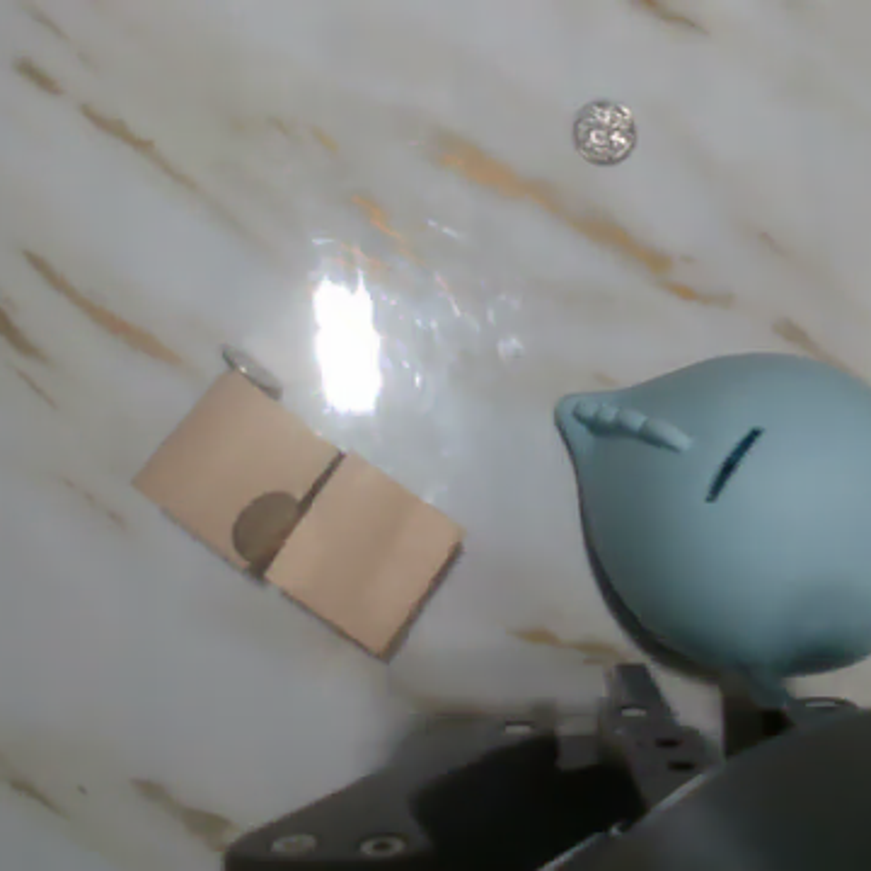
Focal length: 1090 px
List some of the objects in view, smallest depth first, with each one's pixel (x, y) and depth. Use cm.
1. brown cardboard piece: [235, 473], 36.1 cm
2. brown cardboard piece: [366, 552], 36.4 cm
3. silver coin: [603, 131], 43.0 cm

